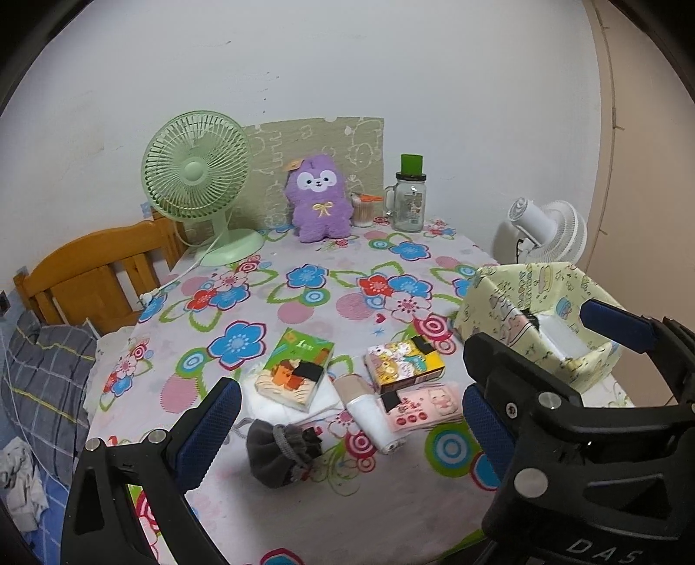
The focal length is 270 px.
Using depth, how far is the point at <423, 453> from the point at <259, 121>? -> 28.4 in
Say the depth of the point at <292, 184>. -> 22.3 in
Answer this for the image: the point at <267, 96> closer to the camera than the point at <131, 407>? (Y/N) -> N
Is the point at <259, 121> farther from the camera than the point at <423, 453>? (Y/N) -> Y
